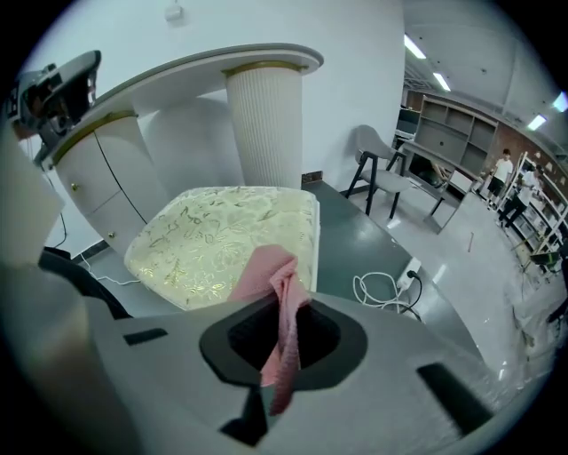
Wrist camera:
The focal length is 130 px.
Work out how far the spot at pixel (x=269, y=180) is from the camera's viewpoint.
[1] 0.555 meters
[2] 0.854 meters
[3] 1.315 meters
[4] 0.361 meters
1
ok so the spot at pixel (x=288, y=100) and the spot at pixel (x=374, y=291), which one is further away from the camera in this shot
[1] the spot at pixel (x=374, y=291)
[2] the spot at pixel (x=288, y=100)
1
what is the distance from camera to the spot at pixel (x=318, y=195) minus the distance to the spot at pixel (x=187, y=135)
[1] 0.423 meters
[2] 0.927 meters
1
